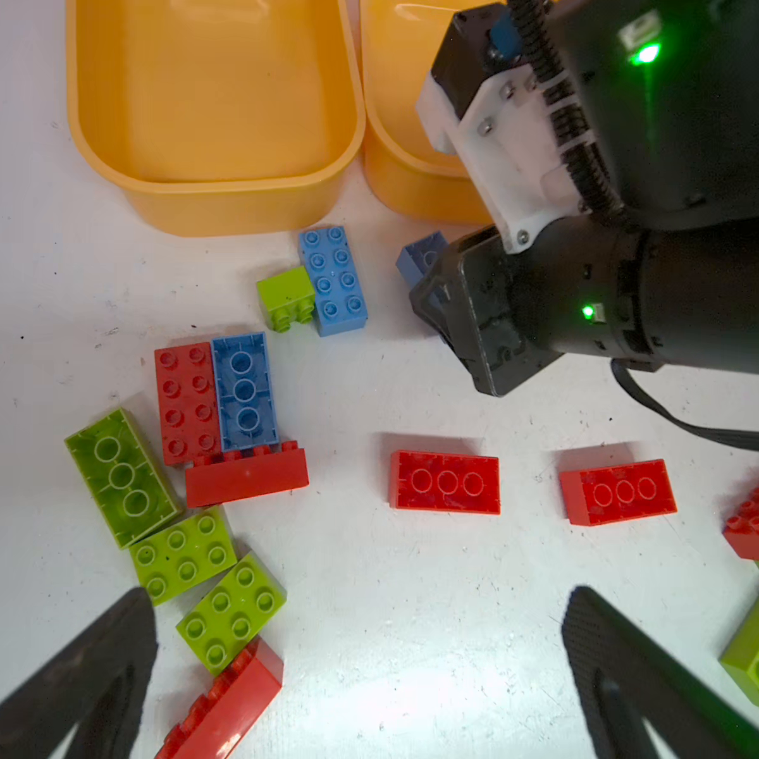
Input: If I exchange the positions of the lime green brick seen at x=110, y=449 and the small green brick seen at x=240, y=604, which way does the lime green brick seen at x=110, y=449 travel in this photo, right or left?
Output: right
Input: If you swept your eyes down from the top edge of the picture, which of the small green brick seen at x=240, y=604 or the lime green brick seen at x=110, y=449 would you come to first?
Output: the lime green brick
Input: One person says the lime green brick seen at x=110, y=449 is left of the studs-up blue brick seen at x=341, y=314 in the camera view; another says right. Which word did the mistaken person use: right or left?
Output: right
